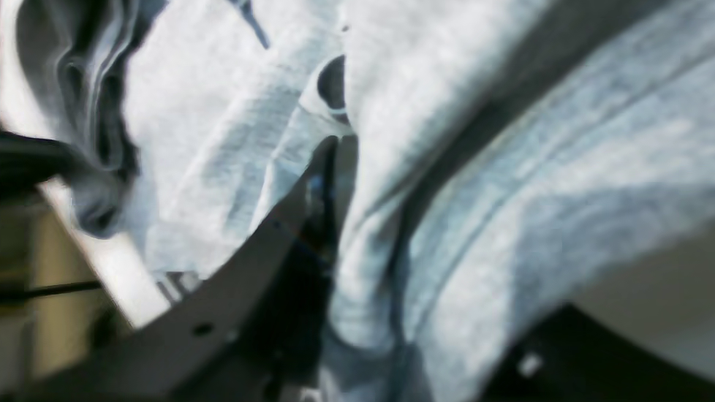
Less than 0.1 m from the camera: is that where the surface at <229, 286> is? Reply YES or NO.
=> YES
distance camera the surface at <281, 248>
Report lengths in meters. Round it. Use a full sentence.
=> As far as I can tell, the surface at <281, 248> is 0.08 m from the camera.
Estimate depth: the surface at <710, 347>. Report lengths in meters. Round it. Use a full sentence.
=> The image puts the surface at <710, 347> at a depth of 0.07 m.
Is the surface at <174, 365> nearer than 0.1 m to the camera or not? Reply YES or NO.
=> YES
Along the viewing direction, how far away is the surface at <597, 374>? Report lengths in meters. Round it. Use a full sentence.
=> The surface at <597, 374> lies at roughly 0.05 m from the camera.
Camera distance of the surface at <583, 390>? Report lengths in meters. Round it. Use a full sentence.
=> Looking through the camera, the surface at <583, 390> is about 0.05 m away.
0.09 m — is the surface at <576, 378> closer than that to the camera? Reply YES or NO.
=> YES
